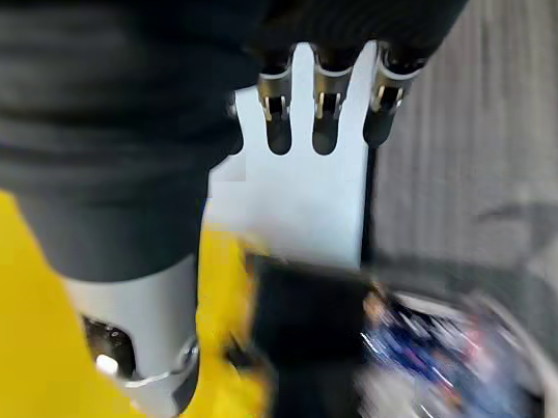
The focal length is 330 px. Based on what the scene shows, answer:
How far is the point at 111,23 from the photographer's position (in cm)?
3.6

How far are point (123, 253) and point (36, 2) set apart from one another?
3.5 centimetres

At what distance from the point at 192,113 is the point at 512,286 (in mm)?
648

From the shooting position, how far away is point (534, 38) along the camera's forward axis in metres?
0.624

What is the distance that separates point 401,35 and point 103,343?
88 mm

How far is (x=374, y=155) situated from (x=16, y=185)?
781 mm

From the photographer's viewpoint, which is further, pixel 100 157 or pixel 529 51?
pixel 529 51

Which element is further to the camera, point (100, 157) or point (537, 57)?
point (537, 57)

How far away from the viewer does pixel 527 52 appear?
0.627m

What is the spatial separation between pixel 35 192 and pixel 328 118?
0.150 meters

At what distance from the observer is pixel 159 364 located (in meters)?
0.070

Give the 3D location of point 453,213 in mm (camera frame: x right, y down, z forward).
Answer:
(329, 8, 630)

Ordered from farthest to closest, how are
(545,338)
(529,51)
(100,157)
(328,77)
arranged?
1. (529,51)
2. (545,338)
3. (328,77)
4. (100,157)

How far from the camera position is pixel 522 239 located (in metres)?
0.555

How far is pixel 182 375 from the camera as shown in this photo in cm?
7.6

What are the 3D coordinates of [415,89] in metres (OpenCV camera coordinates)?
(0.307, -0.269, 0.753)

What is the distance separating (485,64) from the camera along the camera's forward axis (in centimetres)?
66.9

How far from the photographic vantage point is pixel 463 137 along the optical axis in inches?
25.95

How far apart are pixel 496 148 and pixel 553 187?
0.112m

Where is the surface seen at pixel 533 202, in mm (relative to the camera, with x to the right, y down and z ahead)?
(423, -10, 560)

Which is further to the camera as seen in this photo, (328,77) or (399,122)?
(399,122)

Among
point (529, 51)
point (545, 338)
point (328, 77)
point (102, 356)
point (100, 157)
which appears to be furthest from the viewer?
point (529, 51)

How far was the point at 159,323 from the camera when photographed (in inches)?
2.54
